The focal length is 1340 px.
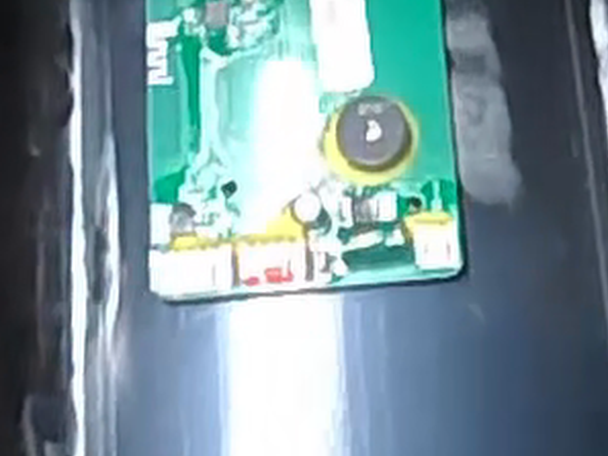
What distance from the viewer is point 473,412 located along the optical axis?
261 mm

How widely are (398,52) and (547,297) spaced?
57mm

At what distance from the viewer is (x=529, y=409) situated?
26.0 centimetres

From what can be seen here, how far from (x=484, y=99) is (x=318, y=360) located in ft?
0.203

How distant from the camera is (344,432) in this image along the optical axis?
0.263 metres

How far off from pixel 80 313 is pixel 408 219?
0.220 ft

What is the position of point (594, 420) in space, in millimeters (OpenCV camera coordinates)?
(56, 37, 258)

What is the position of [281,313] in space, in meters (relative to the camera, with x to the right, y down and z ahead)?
(-0.004, 0.017, 0.266)

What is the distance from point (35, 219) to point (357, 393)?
0.239 ft

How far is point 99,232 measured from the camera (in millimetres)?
273

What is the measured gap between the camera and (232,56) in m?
0.271

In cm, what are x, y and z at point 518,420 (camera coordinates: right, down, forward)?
(4.1, 3.7, 26.0)

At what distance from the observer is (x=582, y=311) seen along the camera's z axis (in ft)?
0.849

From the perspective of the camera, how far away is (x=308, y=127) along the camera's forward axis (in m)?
0.266

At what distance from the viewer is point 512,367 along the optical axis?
0.260 metres

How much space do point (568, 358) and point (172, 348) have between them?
0.252 feet

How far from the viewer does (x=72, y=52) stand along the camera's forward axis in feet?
0.920

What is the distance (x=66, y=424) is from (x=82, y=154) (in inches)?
2.11
